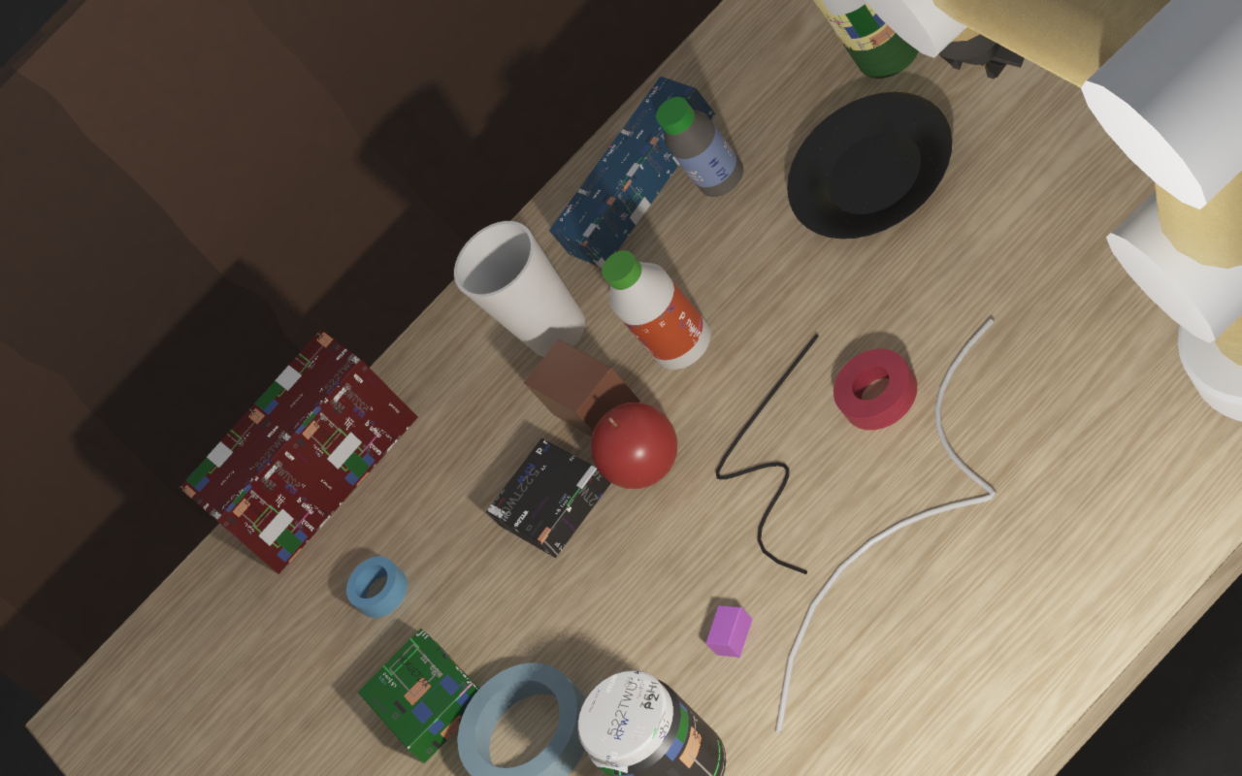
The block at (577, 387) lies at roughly 241 centimetres from the camera.
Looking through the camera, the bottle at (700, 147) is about 248 centimetres away.
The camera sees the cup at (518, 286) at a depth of 243 centimetres.
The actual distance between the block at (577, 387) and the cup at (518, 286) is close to 10 centimetres.
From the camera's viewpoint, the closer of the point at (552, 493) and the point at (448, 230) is the point at (552, 493).
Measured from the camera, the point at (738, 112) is 257 centimetres away.
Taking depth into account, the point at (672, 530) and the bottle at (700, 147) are 34 centimetres apart.
